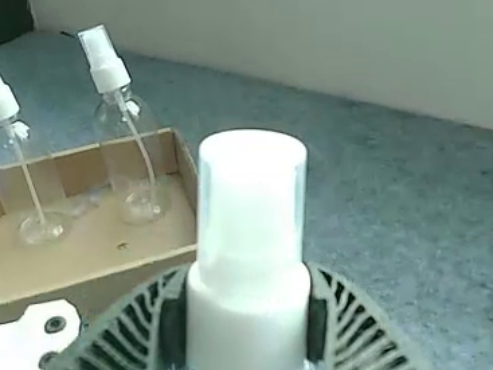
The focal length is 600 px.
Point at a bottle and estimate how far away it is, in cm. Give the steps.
Location: (121, 116)
Endpoints: (99, 26), (152, 221)
Span in the image = √((152 − 99)² + (221 − 26)²) = 202 px
Actual span ≈ 14.7 cm
Depth = focal length × actual span ÷ span in the image = 600 × 14.7 ÷ 202 = 43.7 cm
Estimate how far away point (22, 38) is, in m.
0.769
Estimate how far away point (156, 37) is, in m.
0.693
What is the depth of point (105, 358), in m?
0.095
